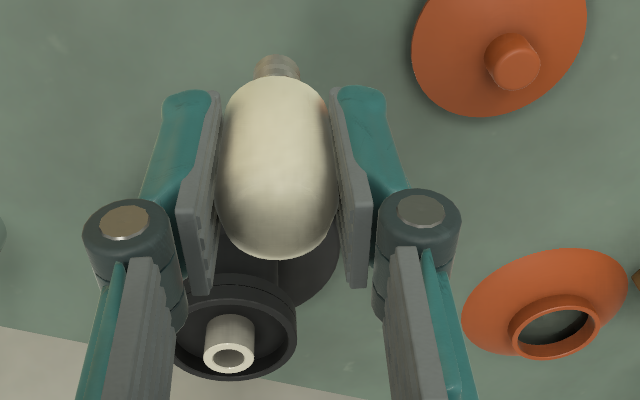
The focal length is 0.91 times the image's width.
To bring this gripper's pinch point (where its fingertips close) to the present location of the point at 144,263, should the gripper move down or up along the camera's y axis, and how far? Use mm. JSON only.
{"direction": "down", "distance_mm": 18}

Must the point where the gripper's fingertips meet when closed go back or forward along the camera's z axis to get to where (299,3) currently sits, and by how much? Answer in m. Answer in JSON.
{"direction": "forward", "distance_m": 0.123}

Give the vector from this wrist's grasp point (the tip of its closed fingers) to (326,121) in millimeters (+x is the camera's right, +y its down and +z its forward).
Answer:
(12, -11, 3)

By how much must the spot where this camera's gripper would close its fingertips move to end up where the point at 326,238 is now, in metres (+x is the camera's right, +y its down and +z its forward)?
(0.014, 0.030, 0.189)

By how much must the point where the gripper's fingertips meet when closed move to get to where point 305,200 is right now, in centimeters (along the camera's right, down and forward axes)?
(0.7, 0.8, -2.0)

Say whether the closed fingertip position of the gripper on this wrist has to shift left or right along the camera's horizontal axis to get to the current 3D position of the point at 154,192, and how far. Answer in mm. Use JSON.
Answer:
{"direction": "left", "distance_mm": 21}

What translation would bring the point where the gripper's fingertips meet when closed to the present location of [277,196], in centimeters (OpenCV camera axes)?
(0.2, 0.7, -2.2)

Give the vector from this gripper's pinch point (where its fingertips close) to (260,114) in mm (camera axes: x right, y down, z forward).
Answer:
(-3, -11, -8)

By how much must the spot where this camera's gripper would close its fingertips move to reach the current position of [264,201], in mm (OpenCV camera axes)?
(-1, 8, -22)

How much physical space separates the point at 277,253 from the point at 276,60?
2.55 inches

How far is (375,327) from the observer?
411 millimetres

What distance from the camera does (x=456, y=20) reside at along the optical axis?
25.3cm

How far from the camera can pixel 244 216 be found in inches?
4.56

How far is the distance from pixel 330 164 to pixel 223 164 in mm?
23

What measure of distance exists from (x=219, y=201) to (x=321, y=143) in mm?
25

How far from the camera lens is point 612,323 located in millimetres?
426

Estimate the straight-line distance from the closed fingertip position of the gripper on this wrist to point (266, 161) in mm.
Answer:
20

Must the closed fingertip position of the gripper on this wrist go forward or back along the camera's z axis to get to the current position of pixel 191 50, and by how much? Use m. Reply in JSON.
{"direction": "forward", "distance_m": 0.134}

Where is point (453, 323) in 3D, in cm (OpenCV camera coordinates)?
(2.2, 2.0, 9.5)

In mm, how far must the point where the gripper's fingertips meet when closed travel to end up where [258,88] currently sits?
19
